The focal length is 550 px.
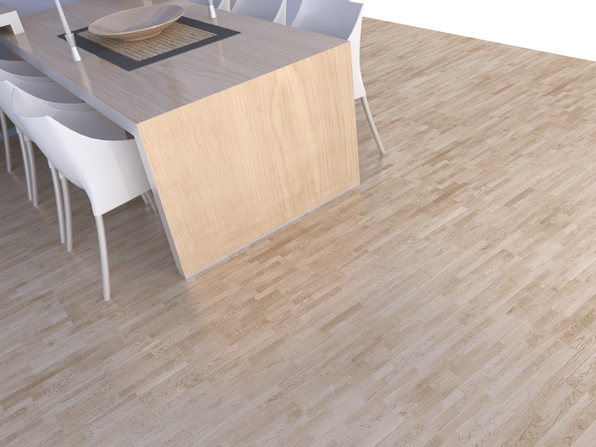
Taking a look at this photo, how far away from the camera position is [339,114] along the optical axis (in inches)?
98.6

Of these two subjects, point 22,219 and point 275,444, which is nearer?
point 275,444

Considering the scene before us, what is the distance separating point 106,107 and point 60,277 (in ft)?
2.71

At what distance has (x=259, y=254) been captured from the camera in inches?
95.3

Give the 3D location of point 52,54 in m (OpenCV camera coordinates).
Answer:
(-1.24, -0.86, 2.81)

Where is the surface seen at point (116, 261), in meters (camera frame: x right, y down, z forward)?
(-0.82, 0.17, 2.51)

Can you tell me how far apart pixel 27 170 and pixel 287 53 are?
1643mm

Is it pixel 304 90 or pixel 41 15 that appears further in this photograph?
pixel 41 15

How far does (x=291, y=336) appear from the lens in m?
2.00

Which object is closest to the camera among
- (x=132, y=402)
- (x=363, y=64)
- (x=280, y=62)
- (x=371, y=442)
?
(x=371, y=442)

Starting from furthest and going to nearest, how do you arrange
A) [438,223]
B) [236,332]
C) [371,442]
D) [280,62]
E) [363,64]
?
[363,64] → [438,223] → [280,62] → [236,332] → [371,442]

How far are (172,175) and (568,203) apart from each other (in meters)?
1.70

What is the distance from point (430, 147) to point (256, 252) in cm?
120

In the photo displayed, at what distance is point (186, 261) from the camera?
2303mm

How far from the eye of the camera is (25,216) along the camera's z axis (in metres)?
2.94

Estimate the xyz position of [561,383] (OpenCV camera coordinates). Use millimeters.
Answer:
(807, 491, 1698)

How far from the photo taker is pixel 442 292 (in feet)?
6.85

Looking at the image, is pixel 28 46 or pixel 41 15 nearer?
pixel 28 46

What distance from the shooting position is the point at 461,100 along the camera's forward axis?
3440 millimetres

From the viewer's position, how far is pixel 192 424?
1743mm

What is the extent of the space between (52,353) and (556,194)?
222 cm

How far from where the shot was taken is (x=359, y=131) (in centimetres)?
327

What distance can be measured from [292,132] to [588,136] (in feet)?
5.31
